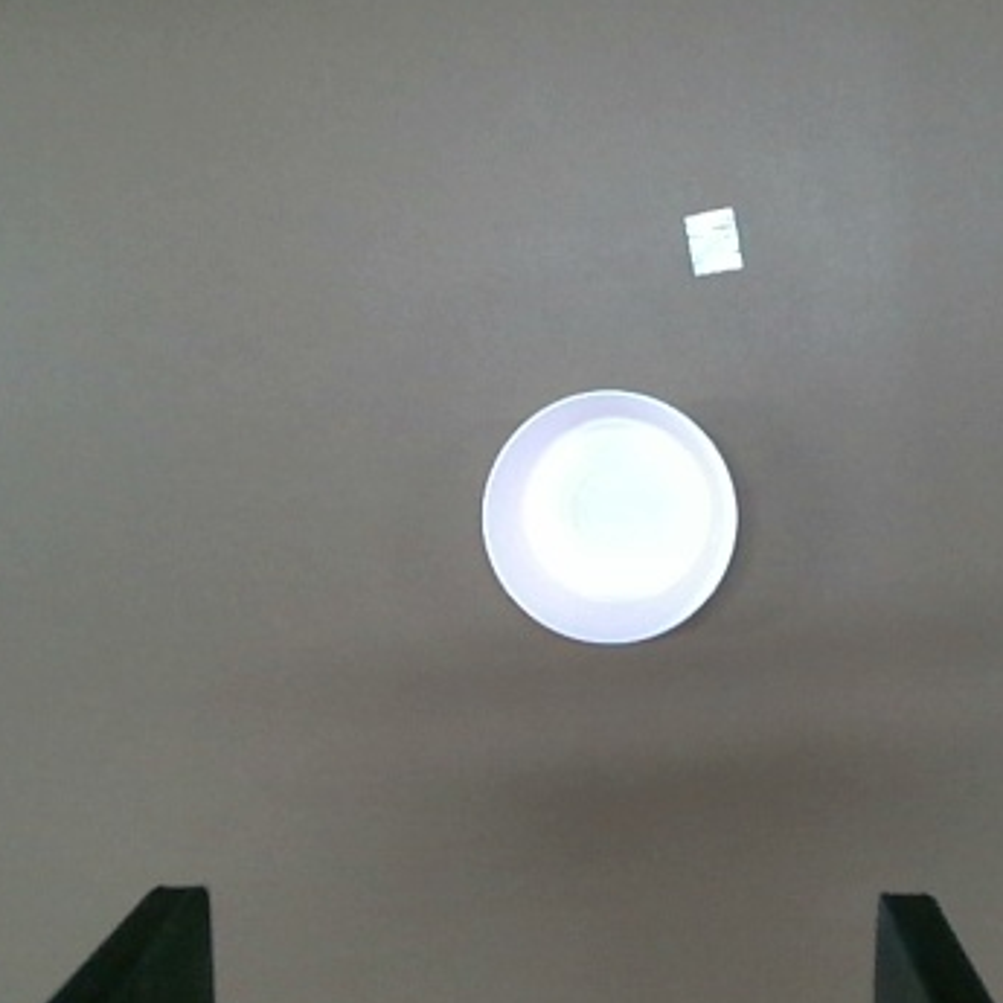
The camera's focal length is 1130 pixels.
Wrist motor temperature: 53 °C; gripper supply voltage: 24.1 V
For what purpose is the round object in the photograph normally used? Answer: Holding food or small items
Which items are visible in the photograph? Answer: A white bowl, a small white square piece and two dark gripper fingers
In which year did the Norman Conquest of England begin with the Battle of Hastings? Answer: The Battle of Hastings took place in 1066.
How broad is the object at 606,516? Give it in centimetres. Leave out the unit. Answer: 12.5
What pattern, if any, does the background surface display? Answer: The surface is plain greyish brown, with no distinct pattern.
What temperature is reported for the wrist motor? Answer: 53 °C
